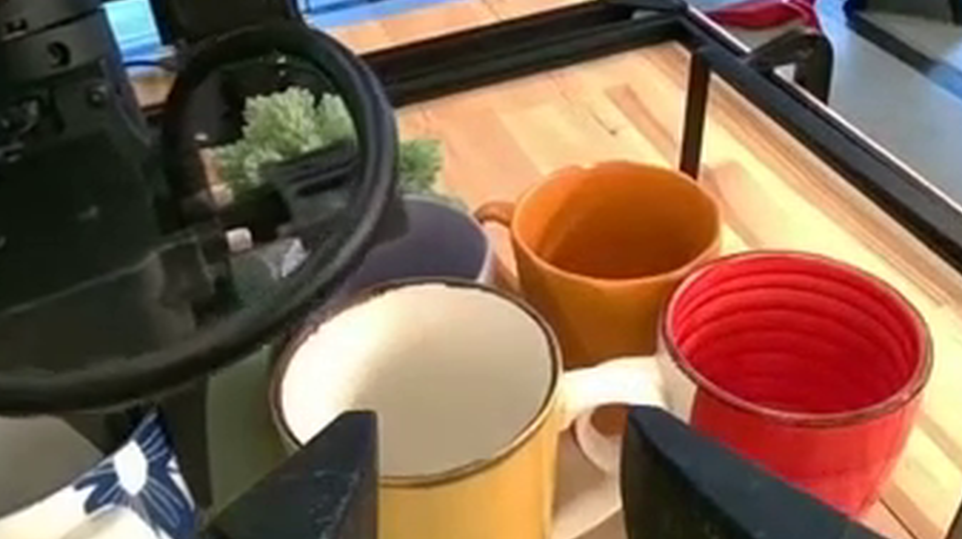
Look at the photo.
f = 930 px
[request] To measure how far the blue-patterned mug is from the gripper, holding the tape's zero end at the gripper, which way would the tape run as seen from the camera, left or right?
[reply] left
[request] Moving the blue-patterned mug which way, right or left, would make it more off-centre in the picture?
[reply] left
